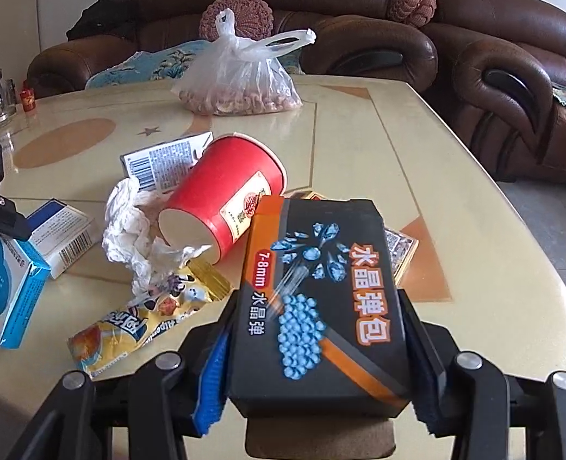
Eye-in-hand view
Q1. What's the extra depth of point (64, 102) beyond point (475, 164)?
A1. Point (64, 102) is farther by 13.2 in.

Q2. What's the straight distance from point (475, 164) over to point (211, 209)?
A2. Estimated: 13.1 in.

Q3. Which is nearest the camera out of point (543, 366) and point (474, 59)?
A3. Point (543, 366), by the look of it.

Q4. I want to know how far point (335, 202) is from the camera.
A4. It's about 5.1 in away.

